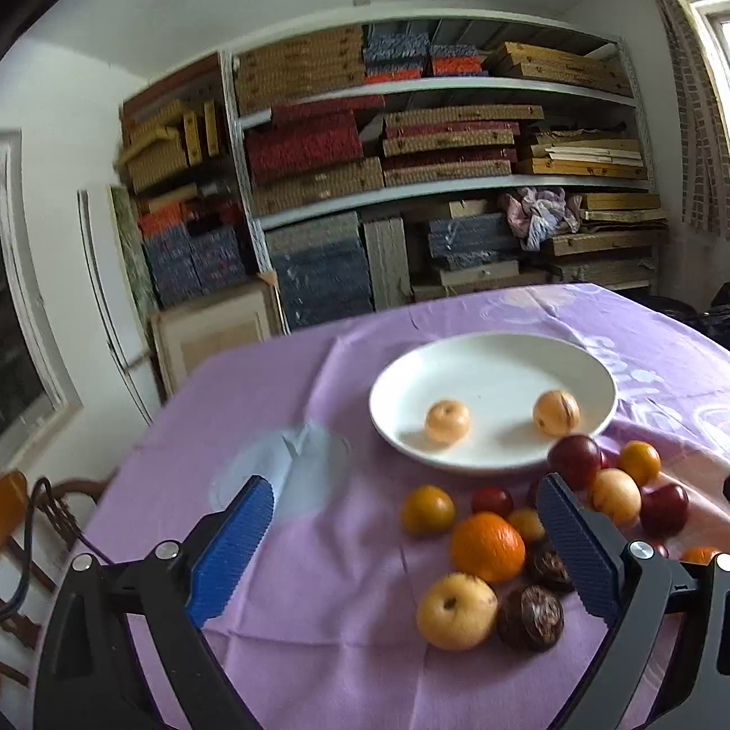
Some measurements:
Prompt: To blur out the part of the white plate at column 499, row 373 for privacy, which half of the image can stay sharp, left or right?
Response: left

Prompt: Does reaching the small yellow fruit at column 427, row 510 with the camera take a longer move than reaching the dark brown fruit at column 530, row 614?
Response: yes

